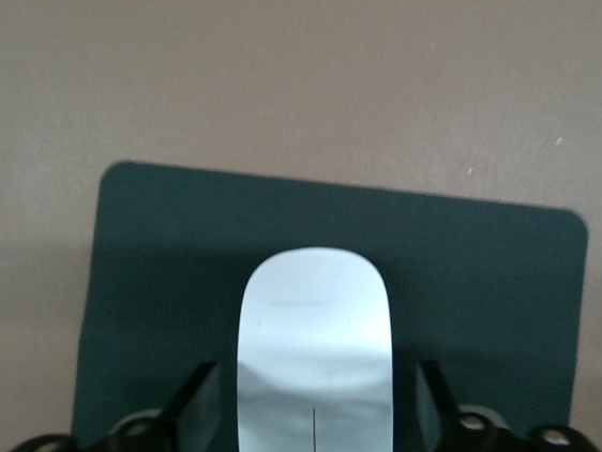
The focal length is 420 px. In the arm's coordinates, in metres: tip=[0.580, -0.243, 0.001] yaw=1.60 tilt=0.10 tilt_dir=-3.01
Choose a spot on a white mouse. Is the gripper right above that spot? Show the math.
White mouse: pixel (313, 344)
Where the gripper would land: (320, 375)
Error right in the picture ~ -0.001 m
Error up in the picture ~ 0.016 m
Picture right, in the arm's axes = (cos(yaw), sin(yaw)) = (cos(1.60), sin(1.60)) = (-0.029, 1.000)
Picture up, in the arm's axes = (-sin(yaw), cos(yaw)) = (-1.000, -0.029)
Move = error right * picture right + error up * picture up = -0.001 * (-0.029, 1.000) + 0.016 * (-1.000, -0.029) = (-0.016, -0.001) m
Goal = tip + move = (0.580, -0.243) + (-0.016, -0.001) = (0.564, -0.244) m
Distance to move = sqrt((-0.016)**2 + (-0.001)**2) = 0.016 m
Lined up (within 0.02 m)? 0.016 < 0.02, so yes
